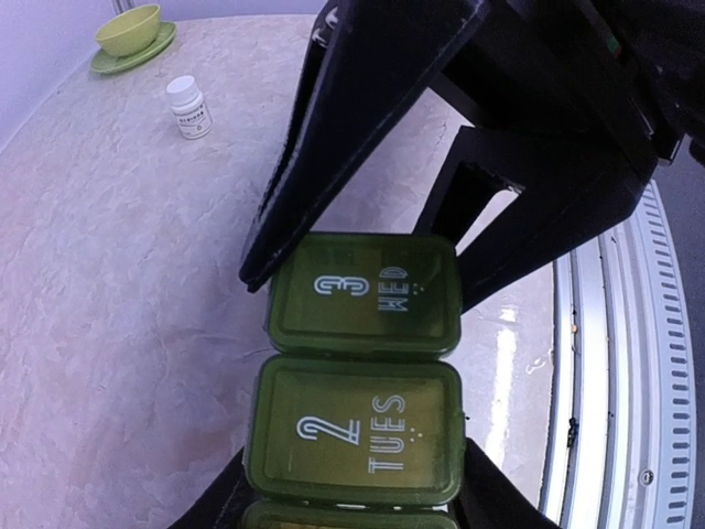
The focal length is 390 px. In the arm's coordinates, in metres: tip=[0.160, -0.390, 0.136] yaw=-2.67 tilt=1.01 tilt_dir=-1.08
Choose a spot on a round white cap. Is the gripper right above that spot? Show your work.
Round white cap: pixel (182, 90)
Going straight down, the gripper lands at: (358, 457)
Error right in the picture ≈ -0.156 m
Error up in the picture ≈ 0.292 m
Picture right, in the arm's axes = (cos(yaw), sin(yaw)) = (cos(-2.67), sin(-2.67)) = (-0.891, -0.454)
Picture up, in the arm's axes = (-sin(yaw), cos(yaw)) = (0.454, -0.891)
Move = error right × picture right + error up × picture up = -0.156 × (-0.891, -0.454) + 0.292 × (0.454, -0.891) = (0.272, -0.189) m
New position = tip + move = (0.160, -0.390) + (0.272, -0.189) = (0.432, -0.579) m
Distance to move = √(0.272² + (-0.189)²) = 0.331 m
Lined up (within 0.02 m)? 0.331 ≥ 0.02, so no
